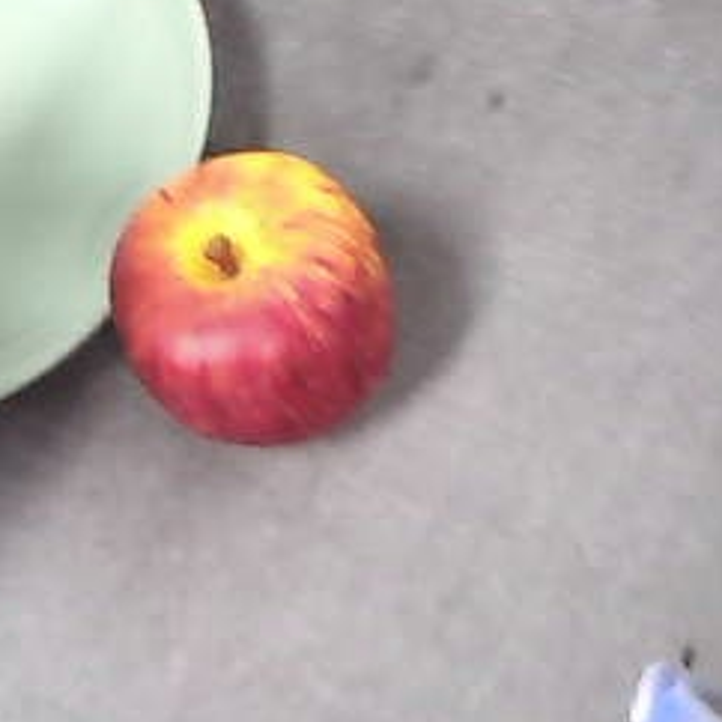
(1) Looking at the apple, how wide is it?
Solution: 6.8 centimetres.
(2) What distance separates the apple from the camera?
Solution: 31.6 centimetres.
